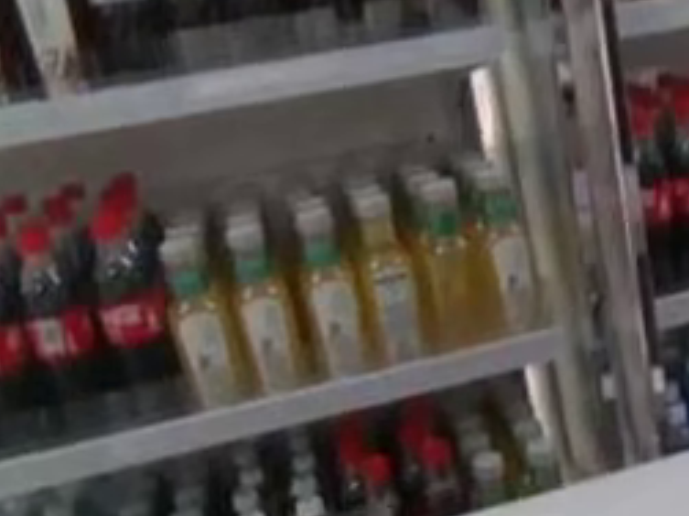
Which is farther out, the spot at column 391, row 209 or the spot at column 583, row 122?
spot at column 391, row 209
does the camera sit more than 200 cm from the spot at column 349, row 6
Nope.
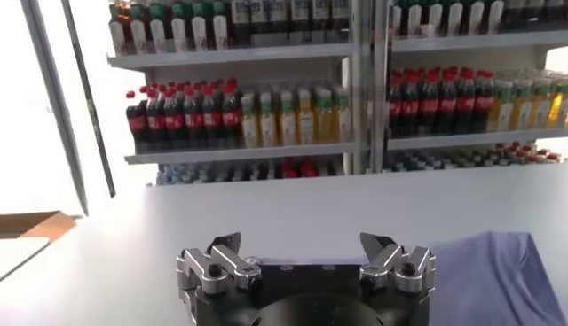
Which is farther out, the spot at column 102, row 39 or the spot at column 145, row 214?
spot at column 102, row 39
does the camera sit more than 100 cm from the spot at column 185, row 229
Nope.
